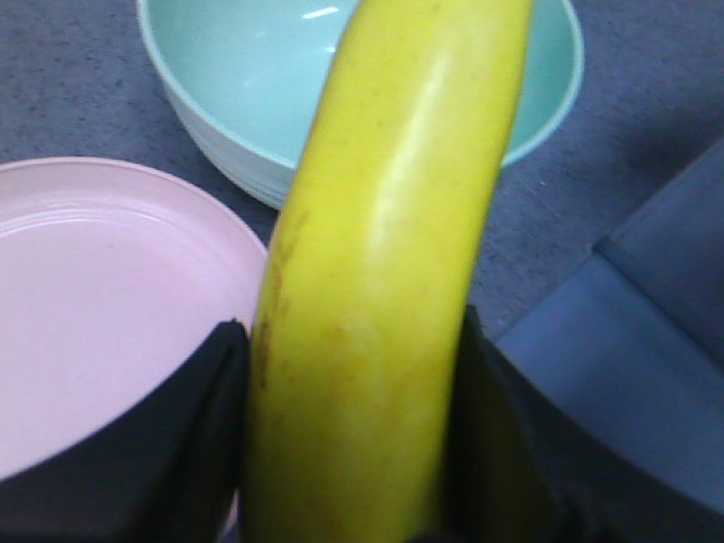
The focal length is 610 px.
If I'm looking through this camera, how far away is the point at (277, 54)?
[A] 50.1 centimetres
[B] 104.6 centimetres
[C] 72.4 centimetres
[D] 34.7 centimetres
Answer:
[D] 34.7 centimetres
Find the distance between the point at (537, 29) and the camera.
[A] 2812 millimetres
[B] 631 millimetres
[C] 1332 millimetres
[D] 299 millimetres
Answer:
[D] 299 millimetres
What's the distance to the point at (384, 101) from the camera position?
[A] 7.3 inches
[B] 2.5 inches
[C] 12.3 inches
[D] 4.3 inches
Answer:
[D] 4.3 inches
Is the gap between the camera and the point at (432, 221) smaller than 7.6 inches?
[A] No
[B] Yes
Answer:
[B] Yes
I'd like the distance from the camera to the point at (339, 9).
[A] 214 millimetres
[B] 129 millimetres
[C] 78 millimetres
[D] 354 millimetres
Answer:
[D] 354 millimetres
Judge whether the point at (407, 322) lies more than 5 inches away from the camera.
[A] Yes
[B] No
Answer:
[B] No
